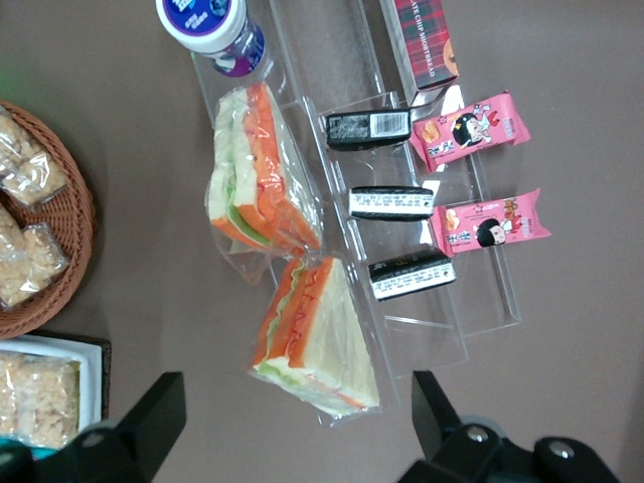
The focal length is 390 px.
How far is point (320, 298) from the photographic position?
11.13 inches

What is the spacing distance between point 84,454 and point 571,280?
53.1cm

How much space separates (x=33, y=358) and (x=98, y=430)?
1.649ft

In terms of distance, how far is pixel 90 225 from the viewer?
44.7 centimetres

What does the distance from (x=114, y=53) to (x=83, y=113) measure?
3.35 inches

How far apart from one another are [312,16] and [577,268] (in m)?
0.445

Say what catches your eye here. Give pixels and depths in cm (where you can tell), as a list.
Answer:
- clear stepped stand (474,302)
- greenish-edged wedge (264,176): 25.0 cm
- sandwich (314,343): 25.1 cm

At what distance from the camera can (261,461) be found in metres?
0.534

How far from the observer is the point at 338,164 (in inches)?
18.48

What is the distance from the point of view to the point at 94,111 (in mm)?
490

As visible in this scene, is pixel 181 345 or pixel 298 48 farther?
pixel 181 345

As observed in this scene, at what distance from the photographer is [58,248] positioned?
1.562 ft

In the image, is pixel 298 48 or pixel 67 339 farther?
pixel 67 339

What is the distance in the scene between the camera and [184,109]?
48.3cm

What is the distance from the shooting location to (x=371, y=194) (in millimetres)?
341

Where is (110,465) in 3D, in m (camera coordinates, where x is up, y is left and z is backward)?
(-0.048, 0.047, -0.083)

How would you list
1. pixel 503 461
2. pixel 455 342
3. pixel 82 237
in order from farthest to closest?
pixel 455 342 → pixel 82 237 → pixel 503 461

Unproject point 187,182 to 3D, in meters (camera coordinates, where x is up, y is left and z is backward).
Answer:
(0.076, 0.177, -0.494)
